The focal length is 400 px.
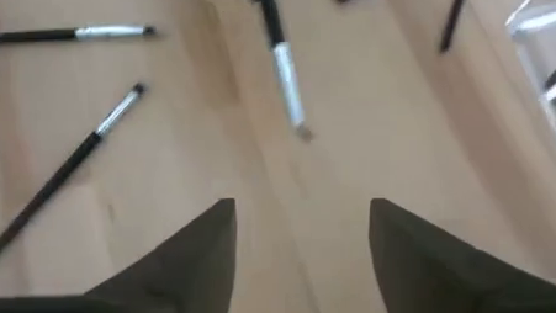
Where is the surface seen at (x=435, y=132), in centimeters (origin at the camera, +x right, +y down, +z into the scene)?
(9.3, -1.4, 23.7)

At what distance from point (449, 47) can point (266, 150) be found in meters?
0.134

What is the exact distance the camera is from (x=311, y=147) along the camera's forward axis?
9.07 inches

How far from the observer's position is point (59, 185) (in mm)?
216

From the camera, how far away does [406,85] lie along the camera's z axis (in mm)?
245

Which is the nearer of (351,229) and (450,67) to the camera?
(351,229)

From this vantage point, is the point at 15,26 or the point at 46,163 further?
the point at 15,26

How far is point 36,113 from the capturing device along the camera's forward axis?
22.7 centimetres

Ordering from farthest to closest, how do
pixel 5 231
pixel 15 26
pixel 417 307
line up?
pixel 15 26 → pixel 5 231 → pixel 417 307

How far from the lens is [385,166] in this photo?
0.754ft

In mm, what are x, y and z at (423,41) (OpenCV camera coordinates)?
(92, -73, 253)

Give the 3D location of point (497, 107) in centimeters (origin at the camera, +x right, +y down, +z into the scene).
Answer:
(13.3, -3.0, 24.4)

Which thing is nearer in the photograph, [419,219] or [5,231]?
[419,219]

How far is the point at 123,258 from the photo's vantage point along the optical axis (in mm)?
209

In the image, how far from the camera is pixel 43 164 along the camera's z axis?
0.219 meters

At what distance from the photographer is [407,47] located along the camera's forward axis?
252 mm

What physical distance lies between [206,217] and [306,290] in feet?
0.444

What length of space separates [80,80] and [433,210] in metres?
0.218

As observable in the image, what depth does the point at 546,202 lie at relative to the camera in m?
0.230

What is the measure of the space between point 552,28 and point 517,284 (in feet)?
0.864

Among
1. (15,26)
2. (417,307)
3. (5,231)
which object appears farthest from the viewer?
(15,26)

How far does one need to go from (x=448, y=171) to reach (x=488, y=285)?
180 mm
